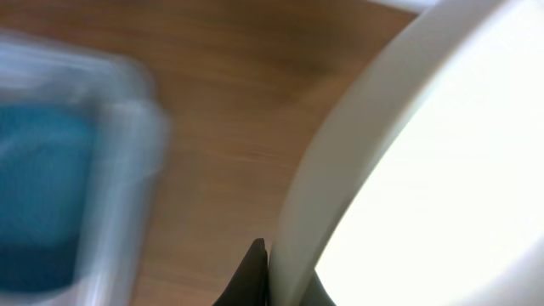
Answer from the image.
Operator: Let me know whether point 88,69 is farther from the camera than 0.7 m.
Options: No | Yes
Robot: No
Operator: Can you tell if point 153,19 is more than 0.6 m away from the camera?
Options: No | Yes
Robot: No
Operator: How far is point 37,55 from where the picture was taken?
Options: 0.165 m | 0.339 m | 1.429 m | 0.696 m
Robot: 0.339 m
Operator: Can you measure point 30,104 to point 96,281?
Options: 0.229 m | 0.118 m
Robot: 0.229 m
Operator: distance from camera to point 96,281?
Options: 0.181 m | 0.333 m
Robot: 0.333 m
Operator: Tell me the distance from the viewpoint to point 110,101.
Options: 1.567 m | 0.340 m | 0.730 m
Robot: 0.340 m
